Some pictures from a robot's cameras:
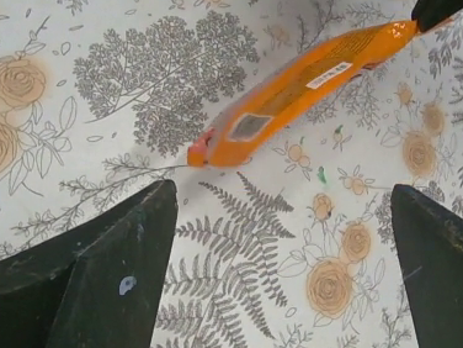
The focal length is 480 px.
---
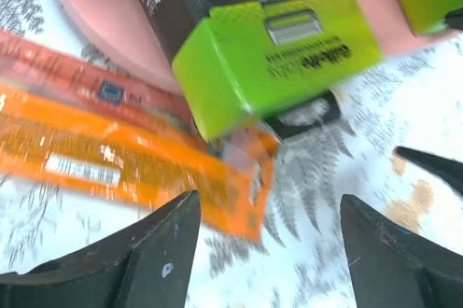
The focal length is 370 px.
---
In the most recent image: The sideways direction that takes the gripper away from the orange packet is right.
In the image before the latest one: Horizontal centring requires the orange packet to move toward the left.
